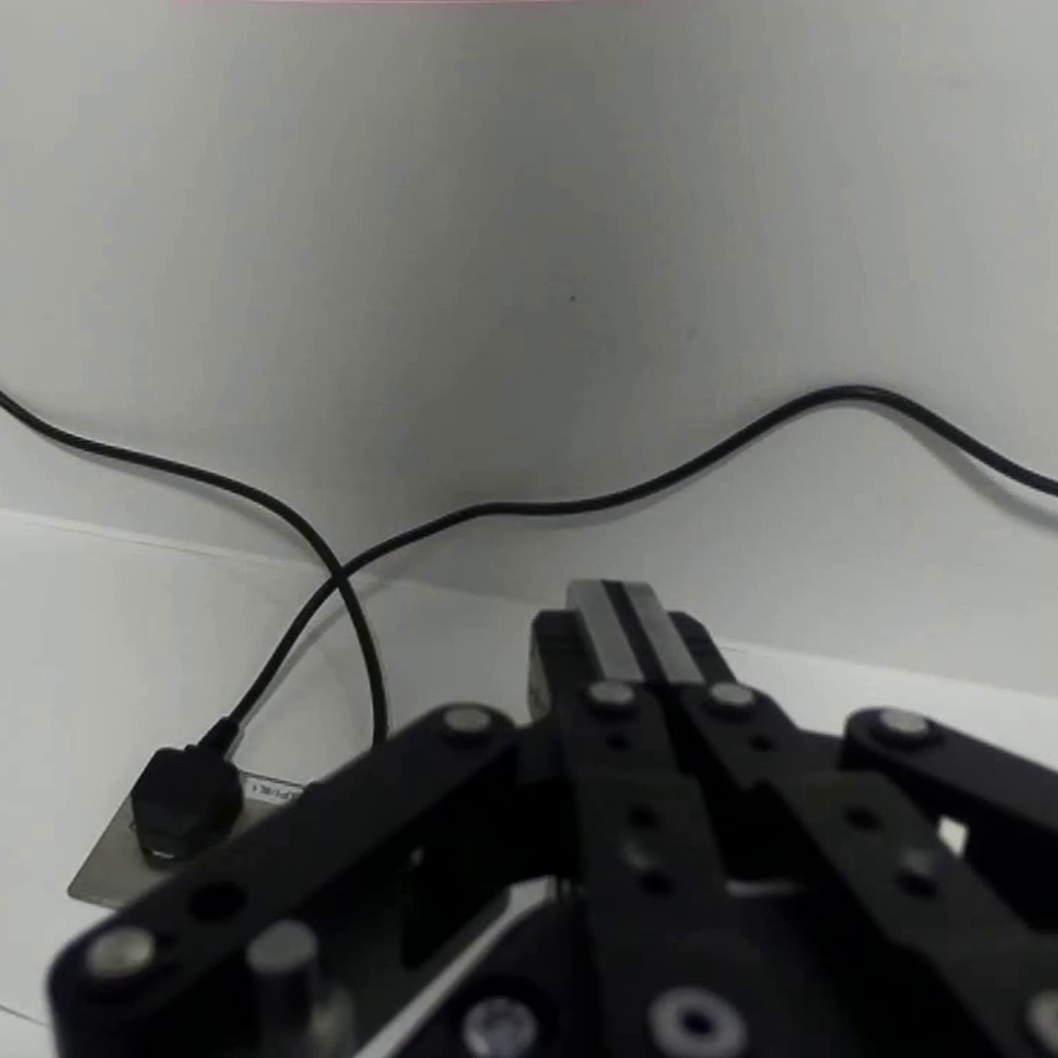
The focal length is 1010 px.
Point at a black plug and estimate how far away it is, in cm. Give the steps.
Pixel: (185, 795)
Edge pixels: (129, 795), (239, 786)
Apparent size = √((239 - 129)² + (795 - 786)²) = 110 px
Real size ≈ 4.9 cm
Distance from the camera = focal length × real size / apparent size = 1010 × 4.9 / 110 = 45.0 cm
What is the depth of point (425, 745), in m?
0.12
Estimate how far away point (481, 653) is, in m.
0.57
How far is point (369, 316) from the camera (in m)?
0.52
